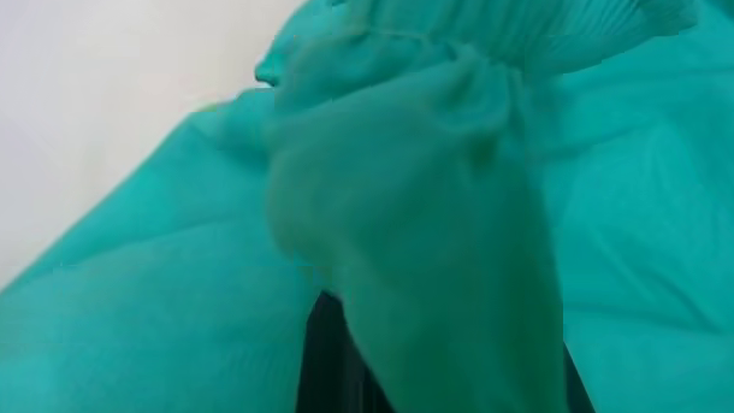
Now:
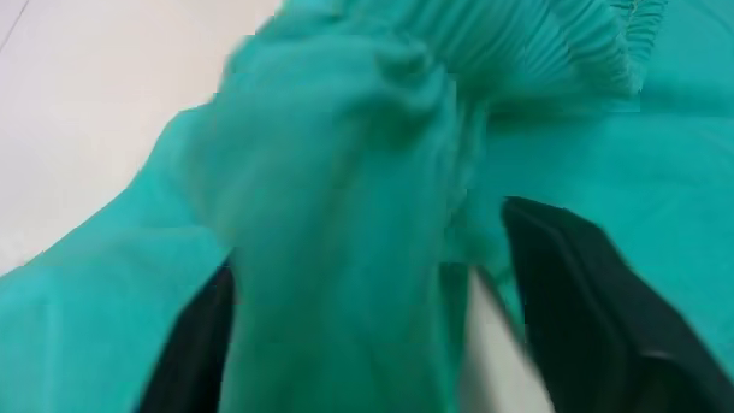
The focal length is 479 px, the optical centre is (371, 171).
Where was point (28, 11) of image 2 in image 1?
out of view
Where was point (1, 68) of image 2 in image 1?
out of view
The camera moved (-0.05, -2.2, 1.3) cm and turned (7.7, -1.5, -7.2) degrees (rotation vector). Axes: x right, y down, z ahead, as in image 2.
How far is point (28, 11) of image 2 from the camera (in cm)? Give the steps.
Match in image 1: out of view, so can't triangulate
Depth ≈ 28.7 cm
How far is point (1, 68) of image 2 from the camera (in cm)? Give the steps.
Match in image 1: out of view, so can't triangulate
Depth ≈ 25.8 cm
